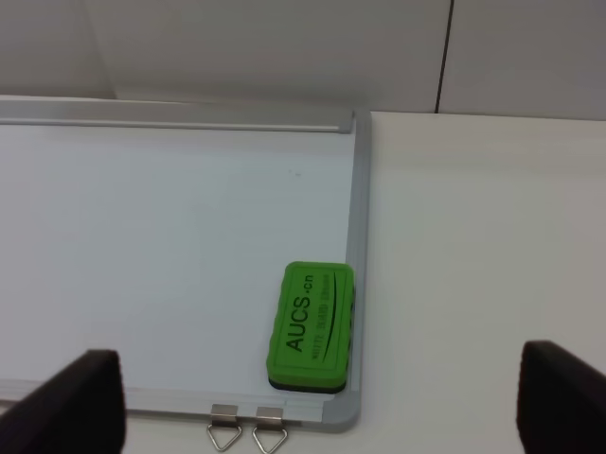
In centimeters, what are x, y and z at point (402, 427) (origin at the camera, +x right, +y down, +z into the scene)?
(6.7, 13.8, 40.0)

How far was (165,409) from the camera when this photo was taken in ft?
1.35

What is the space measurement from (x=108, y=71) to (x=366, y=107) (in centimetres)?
31.2

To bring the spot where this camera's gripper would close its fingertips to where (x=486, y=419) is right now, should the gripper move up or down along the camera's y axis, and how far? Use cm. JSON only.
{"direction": "down", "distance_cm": 10.3}

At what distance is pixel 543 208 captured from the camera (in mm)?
546

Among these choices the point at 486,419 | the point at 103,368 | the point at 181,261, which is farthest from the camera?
the point at 181,261

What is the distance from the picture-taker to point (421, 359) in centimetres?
43.6

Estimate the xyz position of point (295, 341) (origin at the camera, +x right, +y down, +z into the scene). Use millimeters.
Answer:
(-7, 83, 418)

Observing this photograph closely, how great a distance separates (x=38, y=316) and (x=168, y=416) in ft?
0.49

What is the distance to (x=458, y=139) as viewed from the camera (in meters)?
0.63

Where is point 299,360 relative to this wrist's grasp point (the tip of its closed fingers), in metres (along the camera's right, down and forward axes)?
(-0.006, 0.064, 0.286)

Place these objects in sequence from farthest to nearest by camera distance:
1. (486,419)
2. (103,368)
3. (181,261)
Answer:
(181,261), (486,419), (103,368)

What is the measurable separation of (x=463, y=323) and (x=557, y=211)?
0.543 ft

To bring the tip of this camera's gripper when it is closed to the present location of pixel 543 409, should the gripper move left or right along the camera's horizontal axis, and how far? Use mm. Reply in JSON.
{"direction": "right", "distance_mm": 41}

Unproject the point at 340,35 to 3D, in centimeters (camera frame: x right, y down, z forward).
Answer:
(3.8, -21.0, 63.0)

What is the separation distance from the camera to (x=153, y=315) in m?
0.47

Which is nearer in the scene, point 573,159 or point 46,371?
point 46,371

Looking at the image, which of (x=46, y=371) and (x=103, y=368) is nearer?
(x=103, y=368)

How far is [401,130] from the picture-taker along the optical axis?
25.23 inches

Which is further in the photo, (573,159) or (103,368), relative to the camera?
(573,159)

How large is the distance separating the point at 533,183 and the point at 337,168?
0.19m

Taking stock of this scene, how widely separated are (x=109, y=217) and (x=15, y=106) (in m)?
0.25

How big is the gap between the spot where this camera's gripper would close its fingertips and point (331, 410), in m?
0.30

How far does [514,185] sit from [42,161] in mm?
487

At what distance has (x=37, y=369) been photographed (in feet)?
1.45

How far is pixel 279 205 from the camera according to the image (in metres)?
0.56

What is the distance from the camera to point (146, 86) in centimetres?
70.6
